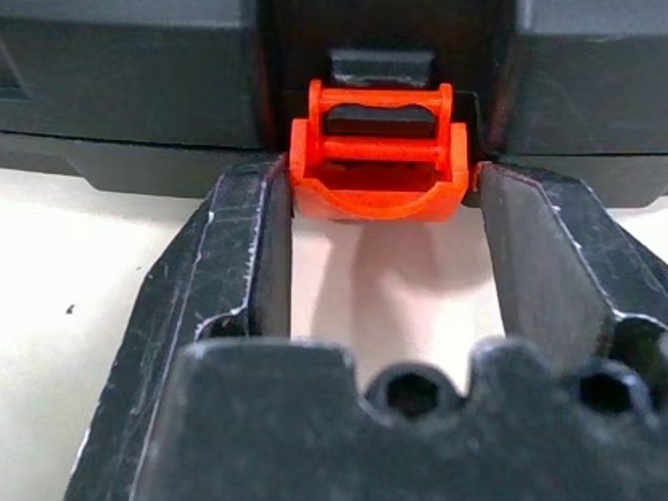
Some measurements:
What's the distance to the small orange latch @ column 377, row 153 from the camera position, in inches?

Around 3.9 in.

Edge to edge, how wide is the small orange latch @ column 377, row 153, in inches?

Around 1.1 in.

